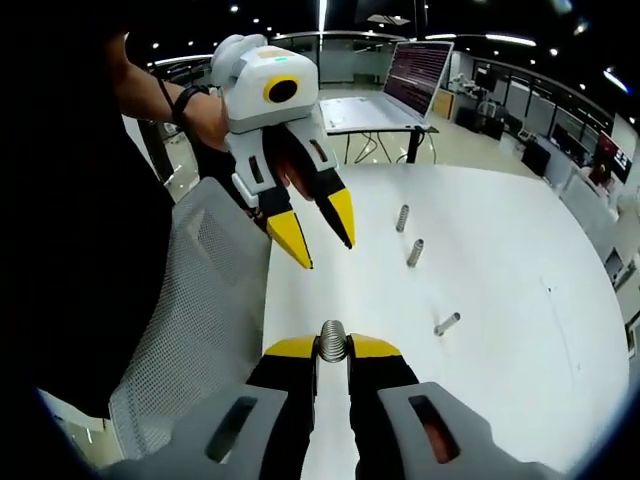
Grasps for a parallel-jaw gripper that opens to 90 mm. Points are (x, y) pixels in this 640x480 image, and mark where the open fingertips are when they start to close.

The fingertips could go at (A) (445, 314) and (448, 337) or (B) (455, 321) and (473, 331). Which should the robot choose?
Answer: A

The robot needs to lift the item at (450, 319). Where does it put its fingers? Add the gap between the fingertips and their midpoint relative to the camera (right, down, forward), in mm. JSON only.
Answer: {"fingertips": [[437, 320], [456, 330]], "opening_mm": 33, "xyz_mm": [159, 109, 238]}

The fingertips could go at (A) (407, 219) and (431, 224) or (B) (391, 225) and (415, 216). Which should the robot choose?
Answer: B

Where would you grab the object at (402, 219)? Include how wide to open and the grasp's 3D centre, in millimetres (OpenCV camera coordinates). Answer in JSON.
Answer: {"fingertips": [[396, 210], [408, 229]], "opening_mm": 55, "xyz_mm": [138, -46, 375]}

